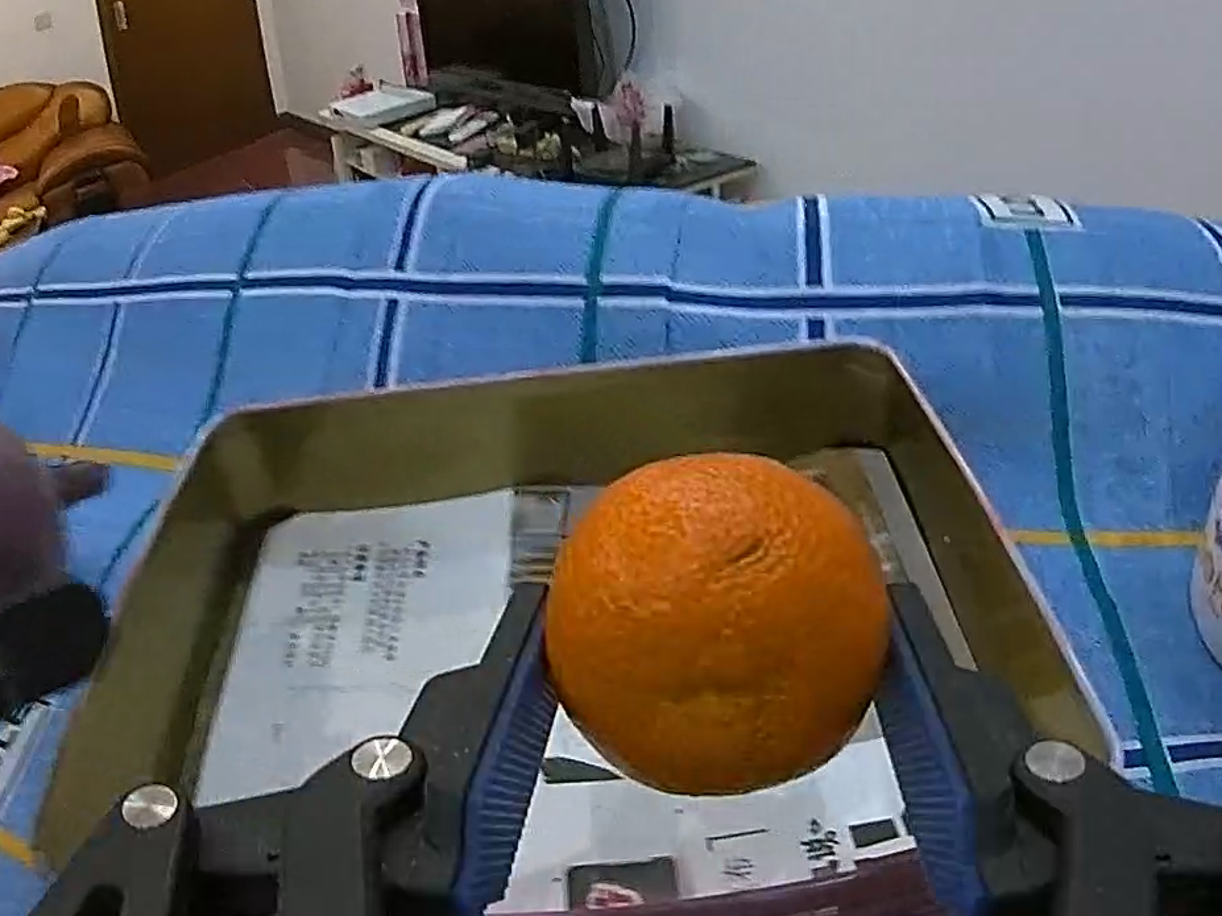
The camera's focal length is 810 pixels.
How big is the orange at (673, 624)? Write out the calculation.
True size: about 4.4 cm
Opposite edges: (546, 624), (887, 624)
Apparent size = 887 - 546 = 341 px
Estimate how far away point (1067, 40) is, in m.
1.006
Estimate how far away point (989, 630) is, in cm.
16.9
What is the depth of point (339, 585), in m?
0.214
